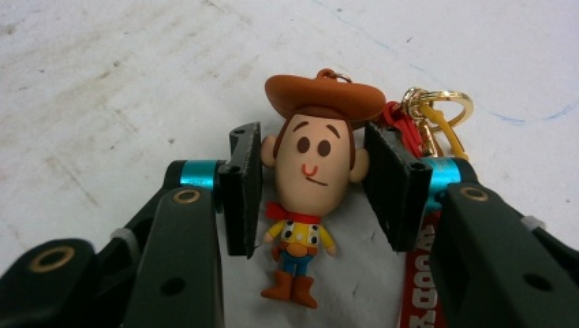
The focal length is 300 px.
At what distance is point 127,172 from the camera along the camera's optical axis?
106 millimetres

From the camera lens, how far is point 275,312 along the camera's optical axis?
0.089m

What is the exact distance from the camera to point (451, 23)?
0.150m

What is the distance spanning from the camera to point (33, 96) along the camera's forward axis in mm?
119

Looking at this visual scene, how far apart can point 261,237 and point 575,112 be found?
0.145m

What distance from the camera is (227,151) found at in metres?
0.112

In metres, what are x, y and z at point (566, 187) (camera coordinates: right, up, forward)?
(0.106, -0.009, 0.113)

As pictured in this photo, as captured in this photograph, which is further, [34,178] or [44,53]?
[44,53]

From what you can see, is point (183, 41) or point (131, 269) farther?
point (183, 41)

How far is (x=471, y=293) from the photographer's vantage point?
0.053 metres

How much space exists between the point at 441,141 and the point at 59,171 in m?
0.144

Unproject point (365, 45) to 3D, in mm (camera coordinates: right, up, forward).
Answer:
(36, 56, 140)

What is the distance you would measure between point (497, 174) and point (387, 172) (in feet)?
0.212

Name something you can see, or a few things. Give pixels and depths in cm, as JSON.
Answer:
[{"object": "cowboy figure keychain", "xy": [307, 178], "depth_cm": 8.0}]

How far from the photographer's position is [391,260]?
9.8 cm

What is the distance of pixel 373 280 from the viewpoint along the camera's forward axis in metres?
0.095

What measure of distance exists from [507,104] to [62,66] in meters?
0.194

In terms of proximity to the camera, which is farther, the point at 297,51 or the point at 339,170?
the point at 297,51
